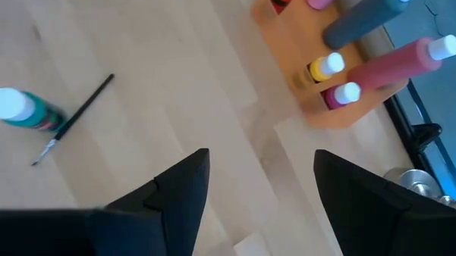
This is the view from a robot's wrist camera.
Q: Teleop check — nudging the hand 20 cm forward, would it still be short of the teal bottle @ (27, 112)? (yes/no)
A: No.
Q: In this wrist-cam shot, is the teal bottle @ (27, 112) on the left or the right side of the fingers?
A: Left.
